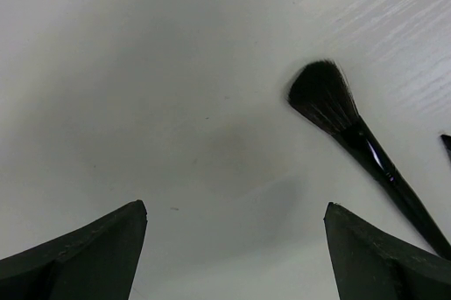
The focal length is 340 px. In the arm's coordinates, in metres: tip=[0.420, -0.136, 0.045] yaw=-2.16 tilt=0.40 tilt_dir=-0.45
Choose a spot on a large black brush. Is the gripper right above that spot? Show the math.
Large black brush: pixel (320, 95)
Where the gripper would land: (240, 173)
Gap right in the picture ≈ 0.036 m
Gap up in the picture ≈ 0.043 m
Picture right, in the arm's axes = (cos(yaw), sin(yaw)) = (cos(-2.16), sin(-2.16)) = (-0.556, -0.831)
Picture up, in the arm's axes = (-sin(yaw), cos(yaw)) = (0.831, -0.556)
Move = gap right × picture right + gap up × picture up = 0.036 × (-0.556, -0.831) + 0.043 × (0.831, -0.556) = (0.016, -0.054) m
Goal = tip + move = (0.420, -0.136) + (0.016, -0.054) = (0.436, -0.190) m
Length of the move = √(0.016² + (-0.054)²) = 0.056 m
Lined up (within 0.02 m)? 0.056 ≥ 0.02, so no
